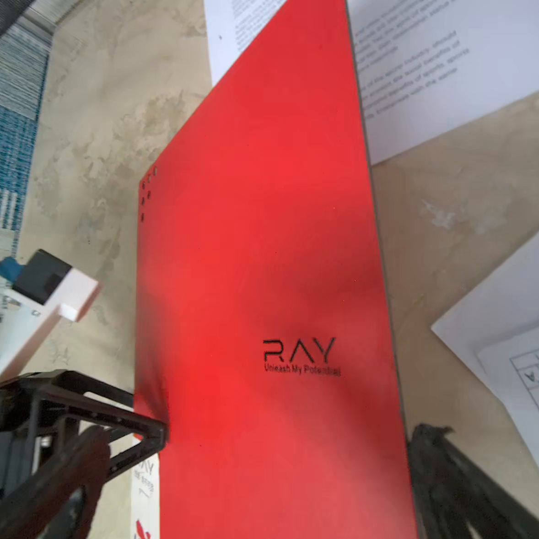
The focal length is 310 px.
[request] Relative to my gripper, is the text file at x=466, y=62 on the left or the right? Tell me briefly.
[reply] To center on the text file at x=466, y=62, the arm must translate right.
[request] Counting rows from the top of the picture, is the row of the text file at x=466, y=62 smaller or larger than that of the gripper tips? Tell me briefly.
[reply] The row number is smaller for the text file at x=466, y=62.
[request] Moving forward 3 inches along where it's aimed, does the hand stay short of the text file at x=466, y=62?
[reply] yes
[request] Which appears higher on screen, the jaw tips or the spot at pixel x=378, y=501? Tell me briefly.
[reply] The jaw tips are higher in the picture.
